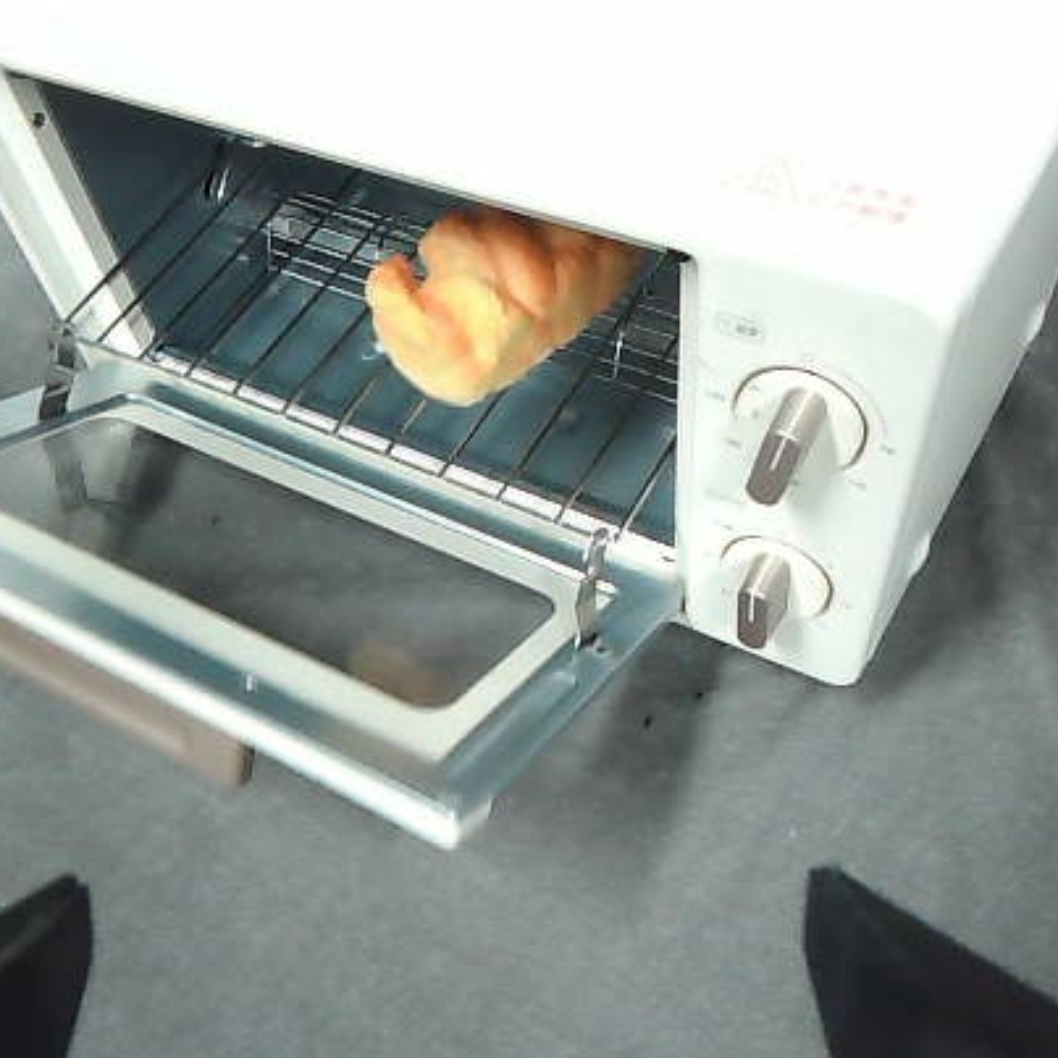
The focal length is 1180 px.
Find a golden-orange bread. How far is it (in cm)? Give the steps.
Pixel: (510, 287)
Endpoints: (447, 216), (550, 351)
Size in pixels = √((550 − 447)² + (351 − 216)²) = 170 px
True size ≈ 5.4 cm
Distance = focal length × true size ÷ size in pixels = 1180 × 5.4 ÷ 170 = 37.5 cm
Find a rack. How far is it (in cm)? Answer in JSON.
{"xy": [242, 282], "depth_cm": 57.6}
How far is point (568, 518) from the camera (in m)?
0.440
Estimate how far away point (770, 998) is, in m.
0.389
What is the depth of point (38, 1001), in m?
0.108
